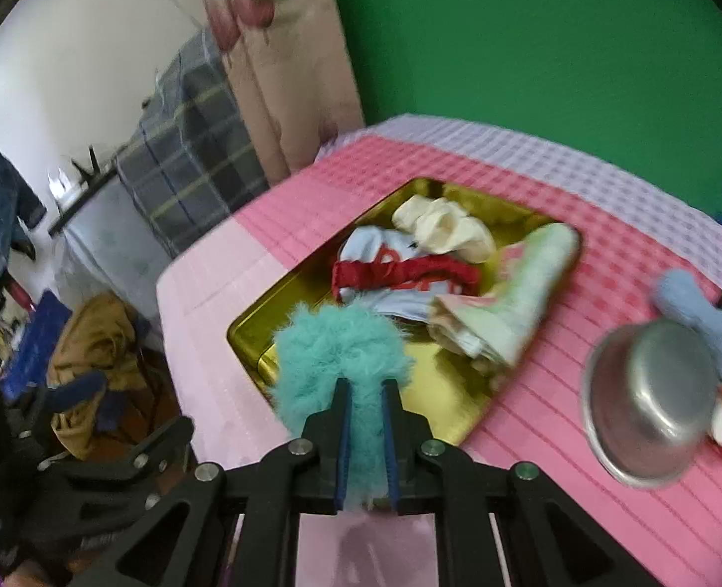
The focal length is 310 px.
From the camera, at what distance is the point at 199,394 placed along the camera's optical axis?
0.246m

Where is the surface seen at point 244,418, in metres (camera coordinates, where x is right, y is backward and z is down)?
(-0.094, -0.219, 0.100)

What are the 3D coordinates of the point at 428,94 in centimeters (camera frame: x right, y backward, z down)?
(13.4, -51.5, -40.3)

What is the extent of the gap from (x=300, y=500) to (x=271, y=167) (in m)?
0.695

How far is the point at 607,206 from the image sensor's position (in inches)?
10.41

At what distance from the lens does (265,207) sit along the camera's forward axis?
44.9 centimetres

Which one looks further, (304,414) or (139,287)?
(139,287)

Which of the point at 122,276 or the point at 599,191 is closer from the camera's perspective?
the point at 599,191

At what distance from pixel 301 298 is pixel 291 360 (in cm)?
13.6

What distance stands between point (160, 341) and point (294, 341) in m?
0.967

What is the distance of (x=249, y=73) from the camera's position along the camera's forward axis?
0.475m

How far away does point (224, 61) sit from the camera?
452 millimetres

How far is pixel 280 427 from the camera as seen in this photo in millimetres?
208

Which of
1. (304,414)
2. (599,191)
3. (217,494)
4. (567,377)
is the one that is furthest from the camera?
(599,191)

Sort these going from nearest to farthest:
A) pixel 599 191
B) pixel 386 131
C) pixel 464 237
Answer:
pixel 464 237 < pixel 599 191 < pixel 386 131

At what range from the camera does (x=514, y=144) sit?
0.394 metres

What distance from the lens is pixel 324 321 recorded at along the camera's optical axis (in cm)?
14.1

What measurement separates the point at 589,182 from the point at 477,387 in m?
0.319

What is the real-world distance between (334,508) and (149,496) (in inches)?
4.07

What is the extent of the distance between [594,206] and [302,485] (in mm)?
382

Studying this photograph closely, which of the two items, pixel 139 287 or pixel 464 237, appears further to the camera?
pixel 139 287

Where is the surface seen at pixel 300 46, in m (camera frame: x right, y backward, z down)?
(-0.126, -0.471, -0.508)

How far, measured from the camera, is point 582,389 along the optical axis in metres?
0.163
